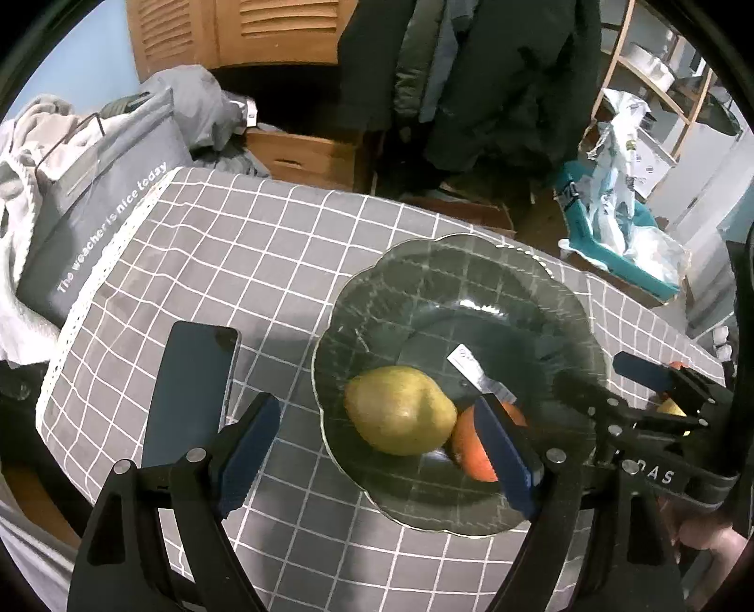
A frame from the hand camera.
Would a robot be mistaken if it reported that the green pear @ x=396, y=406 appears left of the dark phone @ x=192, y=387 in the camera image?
yes

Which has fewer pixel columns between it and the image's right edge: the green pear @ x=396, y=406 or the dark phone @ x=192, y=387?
the green pear

